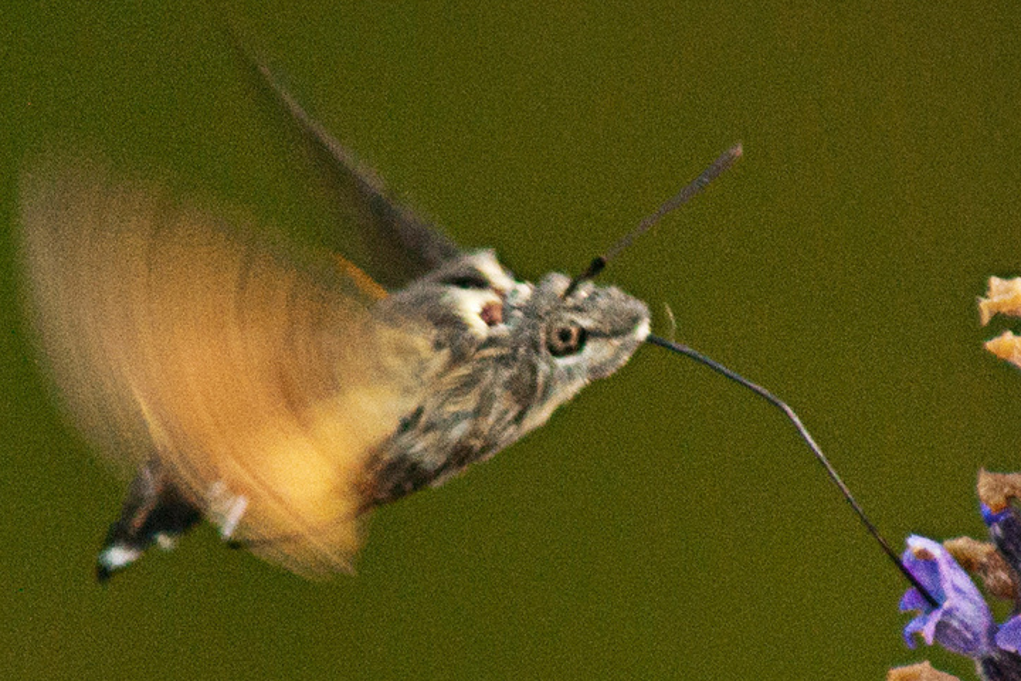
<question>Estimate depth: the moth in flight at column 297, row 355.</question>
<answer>20.4 cm</answer>
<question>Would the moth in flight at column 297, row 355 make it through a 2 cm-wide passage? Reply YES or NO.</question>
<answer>NO</answer>
